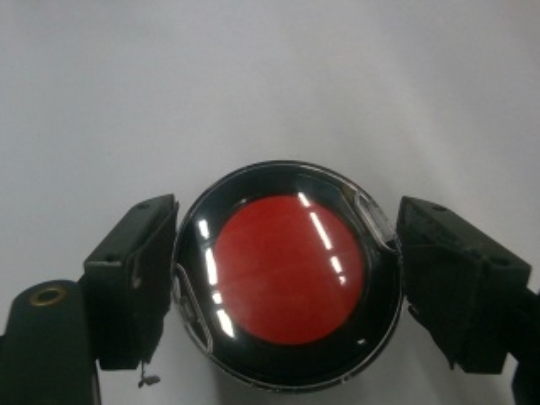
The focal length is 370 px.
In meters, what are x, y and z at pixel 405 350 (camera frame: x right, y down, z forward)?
(0.046, 0.050, 0.127)

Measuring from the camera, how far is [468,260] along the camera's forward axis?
0.230 ft

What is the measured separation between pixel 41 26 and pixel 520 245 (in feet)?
0.795

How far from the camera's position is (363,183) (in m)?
0.154

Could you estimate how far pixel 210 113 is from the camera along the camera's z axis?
16.4 cm

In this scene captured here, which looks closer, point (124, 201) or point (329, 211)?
point (329, 211)

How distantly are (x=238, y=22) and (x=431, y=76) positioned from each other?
10.0 centimetres

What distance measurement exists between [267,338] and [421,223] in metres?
0.044

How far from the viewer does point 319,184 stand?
0.295 feet

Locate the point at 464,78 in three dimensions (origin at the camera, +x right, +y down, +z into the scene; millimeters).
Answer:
(94, -60, 182)

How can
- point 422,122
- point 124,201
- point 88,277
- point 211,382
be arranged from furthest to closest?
1. point 422,122
2. point 124,201
3. point 211,382
4. point 88,277

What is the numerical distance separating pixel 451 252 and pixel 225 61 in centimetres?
14.1

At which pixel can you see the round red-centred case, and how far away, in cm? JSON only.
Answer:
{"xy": [289, 274], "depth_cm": 8.2}

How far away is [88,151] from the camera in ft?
0.500

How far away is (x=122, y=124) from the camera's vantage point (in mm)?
159

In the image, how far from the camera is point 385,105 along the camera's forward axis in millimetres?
172

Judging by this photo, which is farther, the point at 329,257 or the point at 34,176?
the point at 34,176

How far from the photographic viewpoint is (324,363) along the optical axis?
0.258ft

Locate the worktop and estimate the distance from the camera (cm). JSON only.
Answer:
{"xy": [230, 83], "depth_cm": 17.2}
